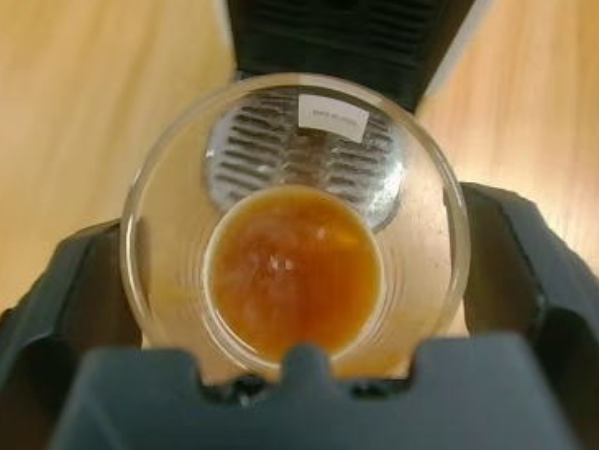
The point at column 76, row 155 is at a depth of 0.236 meters.
The point at column 586, row 248 is at a depth of 0.238 meters.
The point at column 356, row 17 is at a depth of 0.175 meters.
The point at column 327, row 447 is at a depth of 0.047 meters.
The point at column 102, row 102 is at a depth of 0.244 meters.
The point at column 484, row 78 is at a depth of 0.260 meters.
The point at column 440, row 33 has a depth from the camera of 0.174 meters.
Measured point to point, the point at column 586, row 248 and the point at column 356, row 17 are 0.159 meters apart.
